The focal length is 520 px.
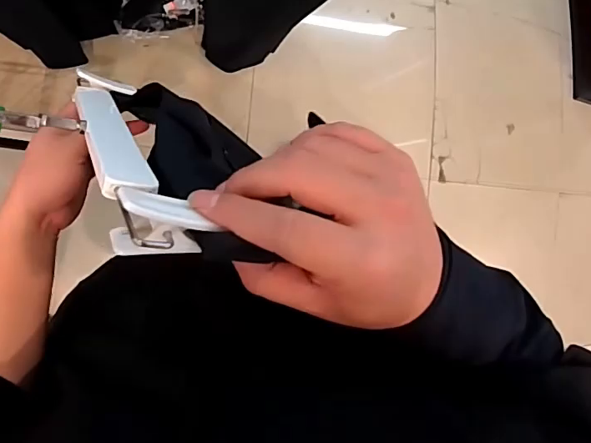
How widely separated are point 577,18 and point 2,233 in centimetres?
220.8

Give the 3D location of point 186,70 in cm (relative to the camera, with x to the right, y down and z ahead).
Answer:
(-31.5, -43.8, 143.1)

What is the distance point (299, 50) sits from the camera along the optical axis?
1.522m

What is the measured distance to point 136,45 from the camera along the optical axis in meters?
1.380

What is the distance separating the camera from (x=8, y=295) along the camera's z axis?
0.377 meters

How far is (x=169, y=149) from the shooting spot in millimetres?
345

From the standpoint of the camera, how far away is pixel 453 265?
29.6 cm

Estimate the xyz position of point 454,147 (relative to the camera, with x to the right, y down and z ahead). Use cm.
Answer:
(55.1, -23.4, 169.6)

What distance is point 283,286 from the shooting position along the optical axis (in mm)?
261

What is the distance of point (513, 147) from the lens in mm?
1766

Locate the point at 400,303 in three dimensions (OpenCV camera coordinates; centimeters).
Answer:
(5.3, 4.1, 25.0)

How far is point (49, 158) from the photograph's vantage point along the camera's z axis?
1.306 feet

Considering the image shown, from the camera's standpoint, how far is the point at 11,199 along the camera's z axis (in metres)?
0.377
